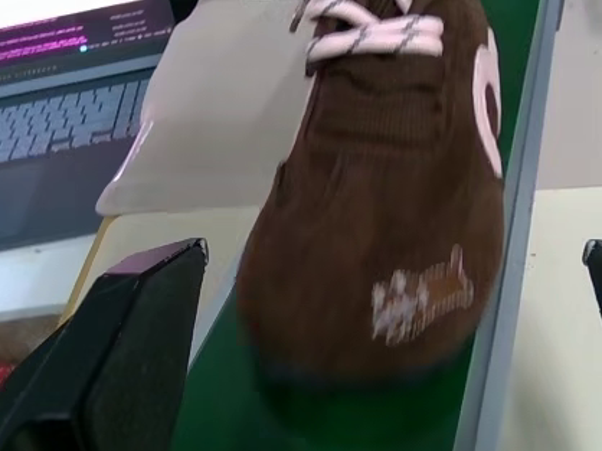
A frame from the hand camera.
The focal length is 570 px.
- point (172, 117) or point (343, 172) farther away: point (172, 117)
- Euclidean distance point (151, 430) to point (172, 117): 32.6cm
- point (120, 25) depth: 53.9cm
